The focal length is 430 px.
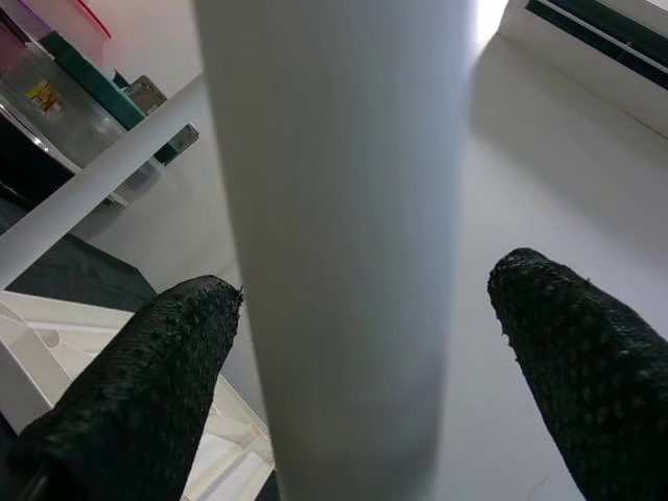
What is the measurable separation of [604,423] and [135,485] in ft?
0.227

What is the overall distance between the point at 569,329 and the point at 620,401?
1.4 cm

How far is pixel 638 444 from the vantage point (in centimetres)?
6.0

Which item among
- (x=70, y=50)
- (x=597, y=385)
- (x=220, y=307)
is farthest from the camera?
(x=70, y=50)

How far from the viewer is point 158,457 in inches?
2.54

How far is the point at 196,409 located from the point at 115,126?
93.9 cm

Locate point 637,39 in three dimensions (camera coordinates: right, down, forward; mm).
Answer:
(575, -406, 812)

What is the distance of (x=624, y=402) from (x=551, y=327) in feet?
0.058

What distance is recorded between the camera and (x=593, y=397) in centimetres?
6.6

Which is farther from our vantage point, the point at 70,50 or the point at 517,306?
the point at 70,50

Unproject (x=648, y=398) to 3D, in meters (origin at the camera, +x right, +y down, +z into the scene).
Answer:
(0.043, 0.020, 0.058)

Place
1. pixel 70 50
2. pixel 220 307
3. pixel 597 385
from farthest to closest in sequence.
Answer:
1. pixel 70 50
2. pixel 220 307
3. pixel 597 385

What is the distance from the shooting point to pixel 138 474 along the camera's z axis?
0.197ft

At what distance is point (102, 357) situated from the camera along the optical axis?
67 millimetres

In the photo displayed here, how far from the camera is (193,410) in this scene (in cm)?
7.6

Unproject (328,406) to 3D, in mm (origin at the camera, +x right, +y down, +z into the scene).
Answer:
(-2, 31, 86)

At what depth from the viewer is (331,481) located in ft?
0.295

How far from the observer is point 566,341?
0.235ft

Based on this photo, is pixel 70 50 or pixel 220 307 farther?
pixel 70 50

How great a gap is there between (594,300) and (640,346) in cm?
1.3

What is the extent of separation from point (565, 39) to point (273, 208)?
101.9 centimetres

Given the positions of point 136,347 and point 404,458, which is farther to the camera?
point 404,458

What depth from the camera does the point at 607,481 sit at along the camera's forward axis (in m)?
0.066
